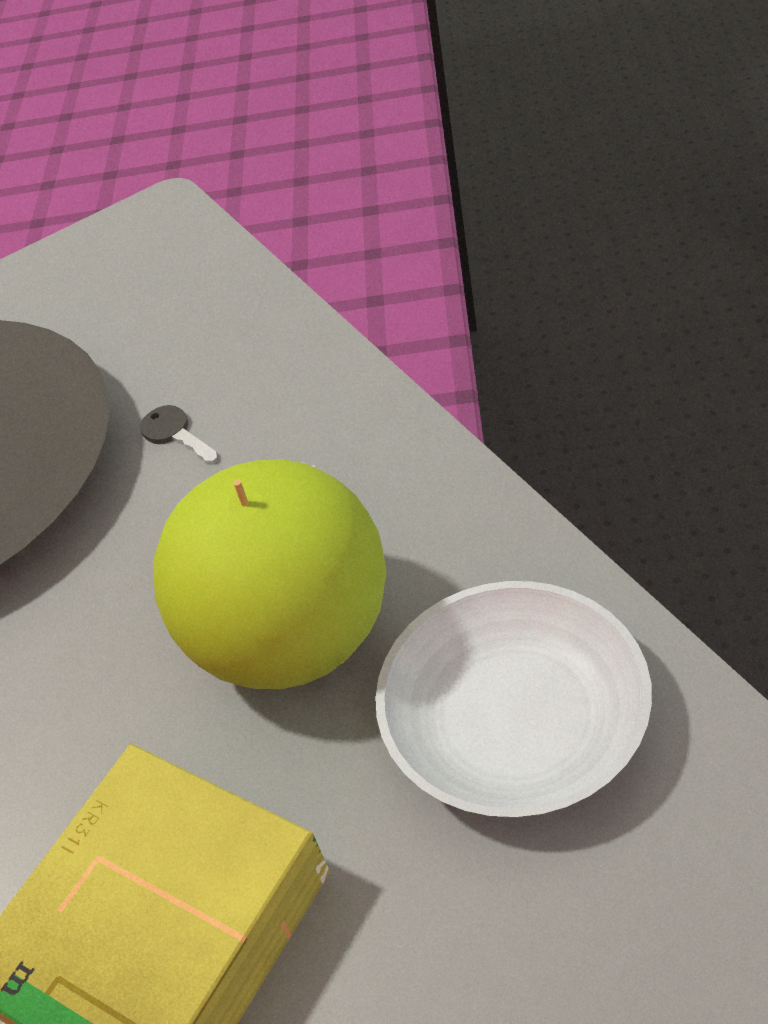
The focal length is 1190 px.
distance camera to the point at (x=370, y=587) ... 39.6 cm
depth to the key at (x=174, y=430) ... 52.1 cm
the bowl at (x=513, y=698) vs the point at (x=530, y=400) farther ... The point at (x=530, y=400)
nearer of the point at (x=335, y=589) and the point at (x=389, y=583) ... The point at (x=335, y=589)
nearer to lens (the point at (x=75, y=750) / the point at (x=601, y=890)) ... The point at (x=601, y=890)
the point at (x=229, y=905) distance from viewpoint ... 34.5 cm
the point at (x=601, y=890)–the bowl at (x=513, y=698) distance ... 7.1 cm
